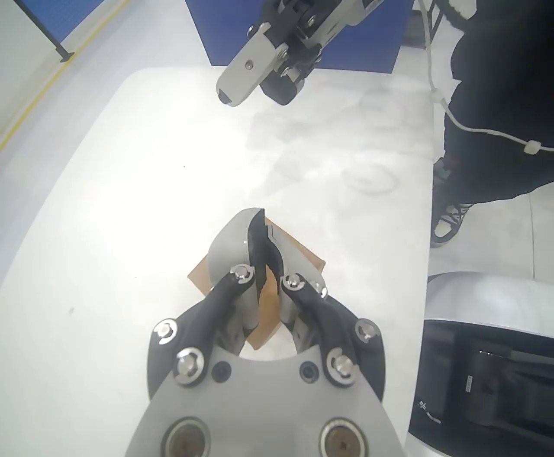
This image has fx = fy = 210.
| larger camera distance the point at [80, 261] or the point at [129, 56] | the point at [129, 56] |
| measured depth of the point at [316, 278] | 9.4 cm |
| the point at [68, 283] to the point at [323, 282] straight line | 37.5 cm |
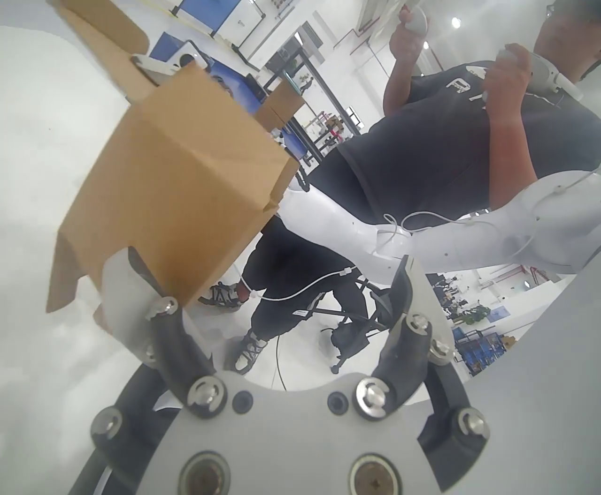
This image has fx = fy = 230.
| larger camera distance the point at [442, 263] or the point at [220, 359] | the point at [220, 359] |
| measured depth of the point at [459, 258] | 37.8 cm |
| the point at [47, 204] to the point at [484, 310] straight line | 790.5 cm |
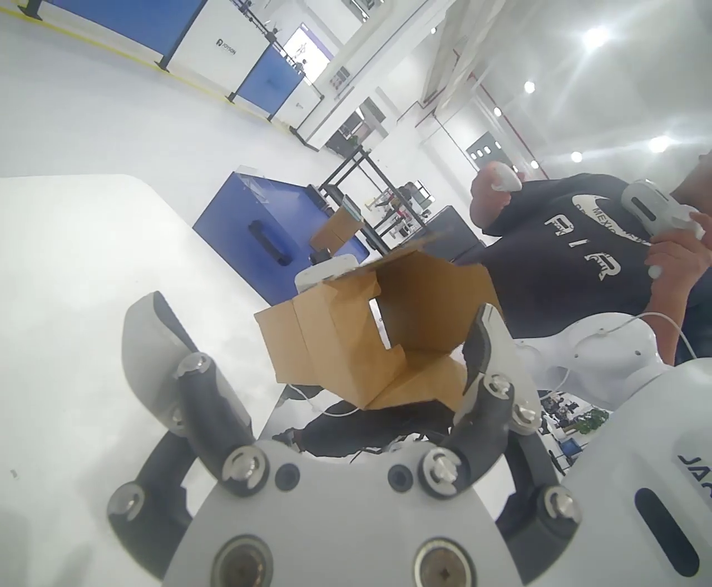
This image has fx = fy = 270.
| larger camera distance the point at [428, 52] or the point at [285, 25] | the point at [428, 52] |
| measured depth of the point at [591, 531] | 22.2 cm |
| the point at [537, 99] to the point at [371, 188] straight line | 406.8 cm |
